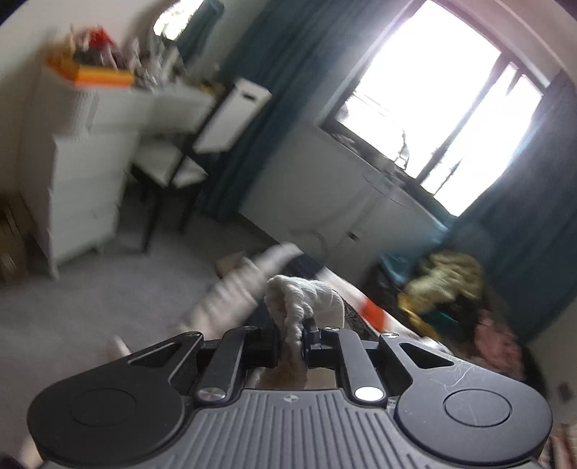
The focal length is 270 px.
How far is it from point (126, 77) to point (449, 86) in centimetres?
190.1

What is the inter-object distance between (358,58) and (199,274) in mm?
1662

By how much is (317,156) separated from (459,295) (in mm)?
1224

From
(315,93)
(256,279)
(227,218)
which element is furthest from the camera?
(227,218)

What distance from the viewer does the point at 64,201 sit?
66.3 centimetres

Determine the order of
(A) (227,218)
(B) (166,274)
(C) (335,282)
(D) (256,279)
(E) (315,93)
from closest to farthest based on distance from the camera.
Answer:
1. (D) (256,279)
2. (C) (335,282)
3. (B) (166,274)
4. (E) (315,93)
5. (A) (227,218)

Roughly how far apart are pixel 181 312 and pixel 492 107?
2318 mm

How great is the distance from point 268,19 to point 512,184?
77.40 inches

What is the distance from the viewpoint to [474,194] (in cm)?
155.8

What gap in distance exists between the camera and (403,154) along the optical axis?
62.53 inches

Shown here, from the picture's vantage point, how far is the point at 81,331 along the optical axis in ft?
2.53

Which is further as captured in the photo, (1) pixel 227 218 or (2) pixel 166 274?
(1) pixel 227 218

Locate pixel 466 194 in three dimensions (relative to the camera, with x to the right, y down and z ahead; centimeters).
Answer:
(120.8, -37.7, 158.2)

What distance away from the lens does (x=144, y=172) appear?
1062 mm

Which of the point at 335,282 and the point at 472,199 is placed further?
the point at 472,199

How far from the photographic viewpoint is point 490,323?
1.22 meters

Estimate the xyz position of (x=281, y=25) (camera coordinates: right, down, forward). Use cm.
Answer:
(-8.8, -152.3, 136.6)

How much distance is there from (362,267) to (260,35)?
1793 millimetres

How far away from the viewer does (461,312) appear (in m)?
1.24

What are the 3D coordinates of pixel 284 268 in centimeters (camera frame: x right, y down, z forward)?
(-2.0, 4.4, 57.9)

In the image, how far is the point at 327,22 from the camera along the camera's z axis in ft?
4.23

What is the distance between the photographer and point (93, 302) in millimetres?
894

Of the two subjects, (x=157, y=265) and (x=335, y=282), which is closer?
(x=335, y=282)
